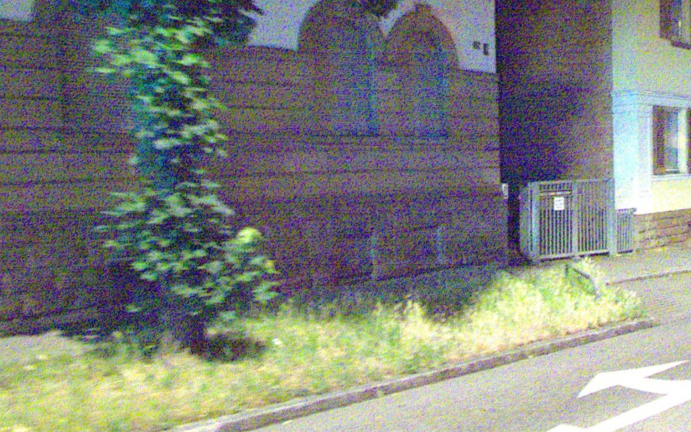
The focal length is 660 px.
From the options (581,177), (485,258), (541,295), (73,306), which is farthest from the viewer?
(581,177)

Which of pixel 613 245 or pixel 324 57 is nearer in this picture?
pixel 324 57

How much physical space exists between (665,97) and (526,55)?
139 inches

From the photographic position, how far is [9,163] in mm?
6939

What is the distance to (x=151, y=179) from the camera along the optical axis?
5045 millimetres

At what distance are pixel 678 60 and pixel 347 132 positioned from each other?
1015 centimetres

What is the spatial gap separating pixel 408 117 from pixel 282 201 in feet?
8.99

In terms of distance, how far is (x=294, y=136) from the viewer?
8951 millimetres

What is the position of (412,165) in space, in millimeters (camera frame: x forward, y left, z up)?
(10300, -1062, 752)

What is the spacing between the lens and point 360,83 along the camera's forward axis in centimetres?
982

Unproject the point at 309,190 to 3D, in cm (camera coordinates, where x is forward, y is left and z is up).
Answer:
(914, 48, 34)

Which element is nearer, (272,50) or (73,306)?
(73,306)

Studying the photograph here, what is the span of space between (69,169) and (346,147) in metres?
3.72

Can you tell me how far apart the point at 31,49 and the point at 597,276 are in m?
7.70

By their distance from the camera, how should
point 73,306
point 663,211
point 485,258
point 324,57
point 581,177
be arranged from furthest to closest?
point 663,211
point 581,177
point 485,258
point 324,57
point 73,306

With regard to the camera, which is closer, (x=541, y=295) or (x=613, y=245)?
(x=541, y=295)

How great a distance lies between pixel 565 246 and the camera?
12.9 meters

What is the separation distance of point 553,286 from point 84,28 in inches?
255

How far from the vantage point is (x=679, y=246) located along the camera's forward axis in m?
15.4

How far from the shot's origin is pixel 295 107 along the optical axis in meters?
8.94

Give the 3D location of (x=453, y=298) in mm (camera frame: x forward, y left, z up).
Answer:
(7477, -1237, -894)

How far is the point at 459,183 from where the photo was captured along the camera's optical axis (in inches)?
433

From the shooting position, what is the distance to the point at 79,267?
7316mm
